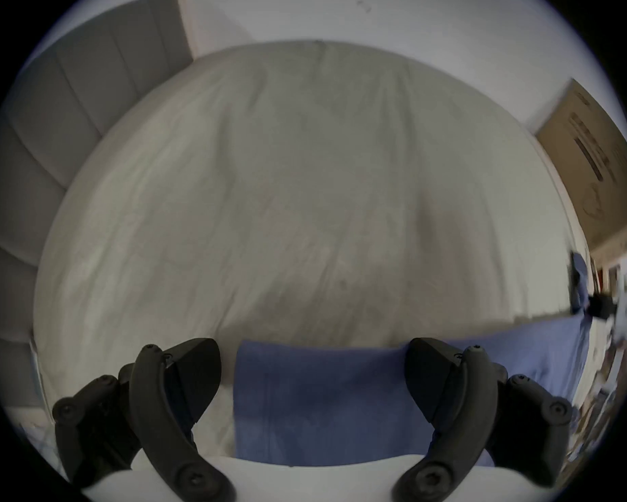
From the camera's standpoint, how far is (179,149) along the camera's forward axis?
14.6cm

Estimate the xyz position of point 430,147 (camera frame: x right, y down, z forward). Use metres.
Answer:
(0.122, -0.108, 0.159)

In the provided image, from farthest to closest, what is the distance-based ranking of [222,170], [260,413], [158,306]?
[222,170], [158,306], [260,413]

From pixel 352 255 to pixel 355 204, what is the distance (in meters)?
0.037

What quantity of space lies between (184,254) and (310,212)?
0.287ft

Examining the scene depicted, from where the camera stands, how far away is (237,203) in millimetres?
123

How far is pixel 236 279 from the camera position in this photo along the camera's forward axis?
0.105m

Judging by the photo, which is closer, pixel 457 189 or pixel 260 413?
pixel 260 413

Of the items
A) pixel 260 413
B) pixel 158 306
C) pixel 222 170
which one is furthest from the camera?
pixel 222 170

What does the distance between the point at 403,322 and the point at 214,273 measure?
0.115 metres

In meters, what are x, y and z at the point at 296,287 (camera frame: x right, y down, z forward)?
(-0.009, 0.020, 0.105)

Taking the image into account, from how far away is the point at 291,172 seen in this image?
13.4cm

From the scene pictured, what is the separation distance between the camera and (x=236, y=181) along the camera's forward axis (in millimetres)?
130

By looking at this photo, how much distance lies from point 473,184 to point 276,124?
20.7 centimetres

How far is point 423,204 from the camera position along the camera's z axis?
0.130m

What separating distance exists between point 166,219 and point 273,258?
92mm

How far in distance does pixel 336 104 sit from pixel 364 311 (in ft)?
0.699

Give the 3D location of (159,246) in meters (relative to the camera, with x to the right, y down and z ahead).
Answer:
(-0.110, -0.004, 0.109)

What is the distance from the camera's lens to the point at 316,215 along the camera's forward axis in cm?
12.2

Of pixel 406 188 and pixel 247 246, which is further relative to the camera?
pixel 406 188

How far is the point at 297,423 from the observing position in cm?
7.4

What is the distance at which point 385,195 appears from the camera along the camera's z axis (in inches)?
5.14

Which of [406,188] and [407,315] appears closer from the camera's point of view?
[407,315]
